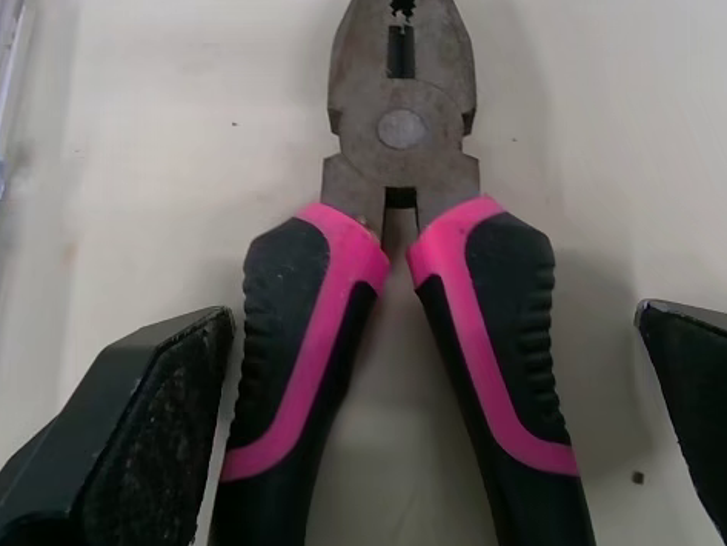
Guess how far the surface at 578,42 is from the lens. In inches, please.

Roughly 4.9 inches from the viewpoint.

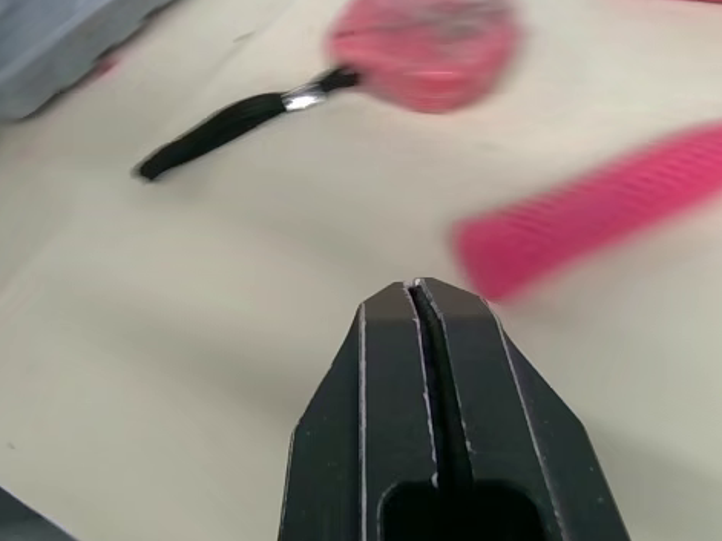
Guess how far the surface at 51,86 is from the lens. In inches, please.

Roughly 8.2 inches from the viewpoint.

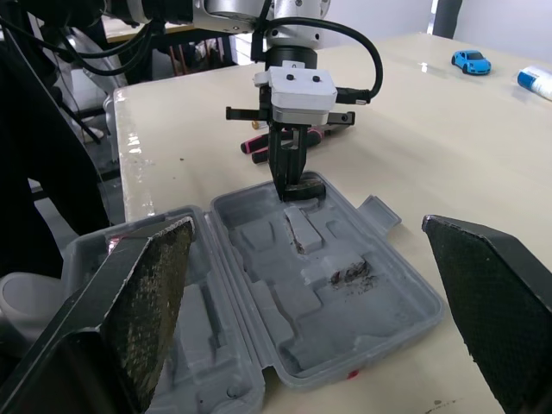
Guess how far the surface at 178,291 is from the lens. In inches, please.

Roughly 3.4 inches from the viewpoint.

